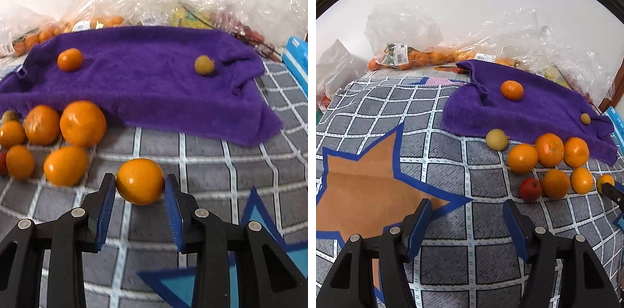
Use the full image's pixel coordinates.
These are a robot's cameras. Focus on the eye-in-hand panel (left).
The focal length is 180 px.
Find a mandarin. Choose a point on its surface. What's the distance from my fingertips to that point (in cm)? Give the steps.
Where the fingertips would meet: at (141, 182), depth ≈ 12.9 cm
Mandarin: at (140, 181), depth ≈ 10.2 cm
Forward = object depth - fingertip depth = 10.2 - 12.9 = -2.7 cm
Right of the fingertips ≈ -0.1 cm
Down from the fingertips ≈ -0.8 cm
Distance = √(forward² + right² + down²) = √((-2.7)² + (-0.1)² + (-0.8)²) = 2.8 cm
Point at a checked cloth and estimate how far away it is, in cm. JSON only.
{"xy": [194, 168], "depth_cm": 14.6}
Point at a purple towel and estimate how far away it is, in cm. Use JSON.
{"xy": [136, 80], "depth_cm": 22.8}
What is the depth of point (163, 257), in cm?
10.2
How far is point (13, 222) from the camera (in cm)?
11.6
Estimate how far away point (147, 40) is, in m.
0.293
